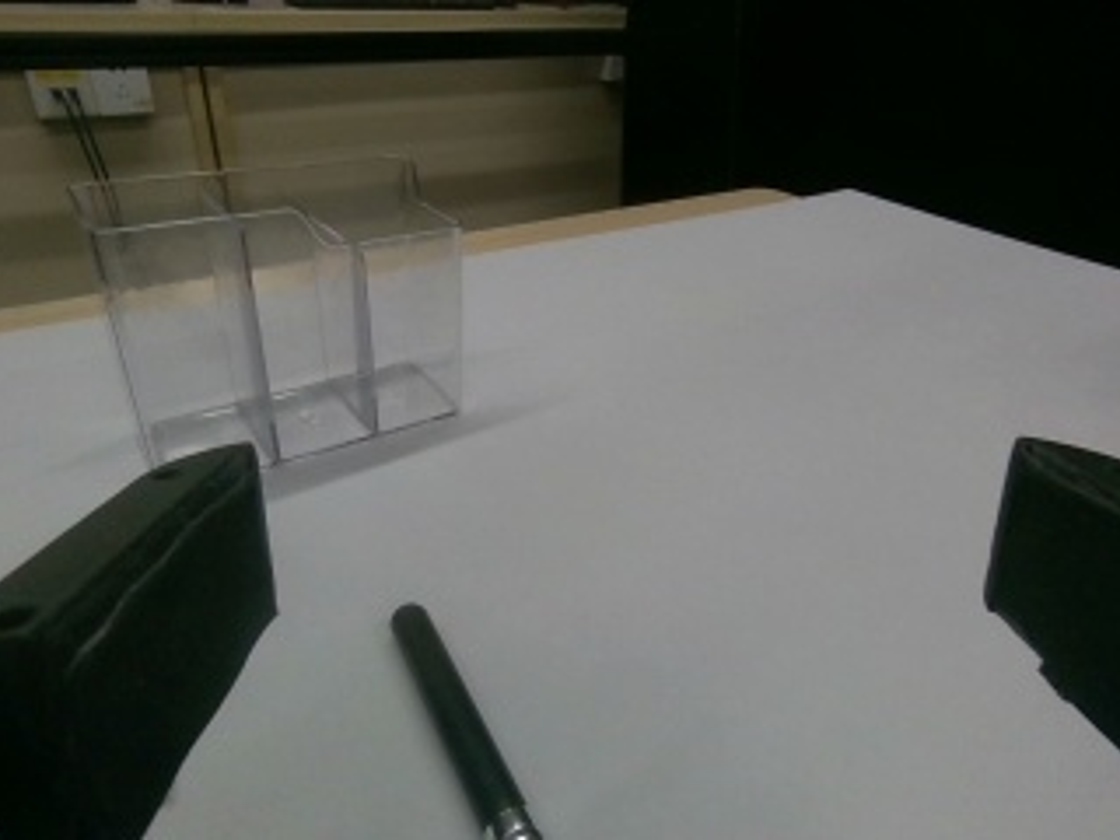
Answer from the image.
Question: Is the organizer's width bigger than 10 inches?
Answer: No.

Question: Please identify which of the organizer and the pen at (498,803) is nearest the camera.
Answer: pen

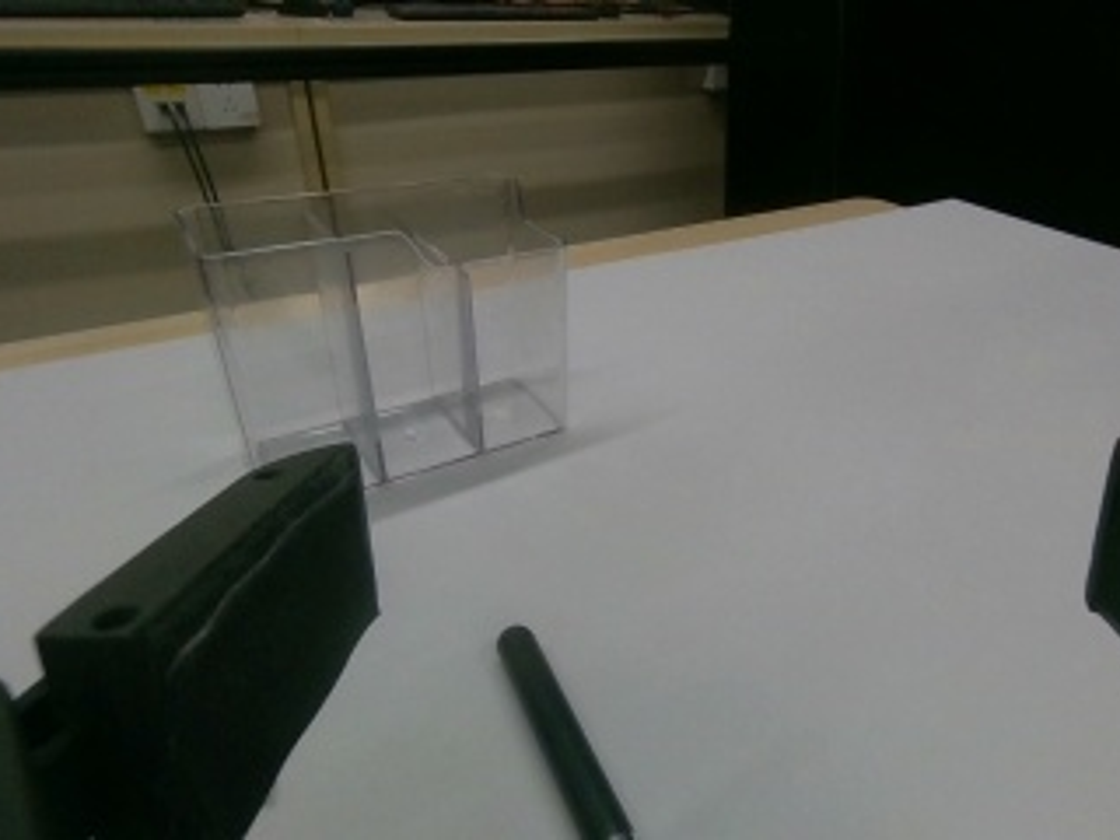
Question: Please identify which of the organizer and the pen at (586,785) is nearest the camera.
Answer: pen

